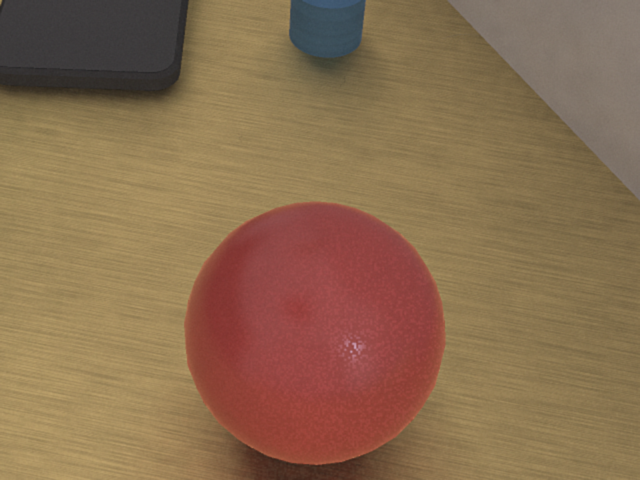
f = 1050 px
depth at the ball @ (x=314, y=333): 9 inches
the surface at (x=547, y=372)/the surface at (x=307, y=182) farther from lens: the surface at (x=307, y=182)
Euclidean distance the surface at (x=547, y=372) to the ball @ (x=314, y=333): 4 inches
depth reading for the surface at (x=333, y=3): 15 inches
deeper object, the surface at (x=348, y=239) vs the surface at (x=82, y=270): the surface at (x=82, y=270)
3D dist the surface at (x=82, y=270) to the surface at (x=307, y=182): 3 inches
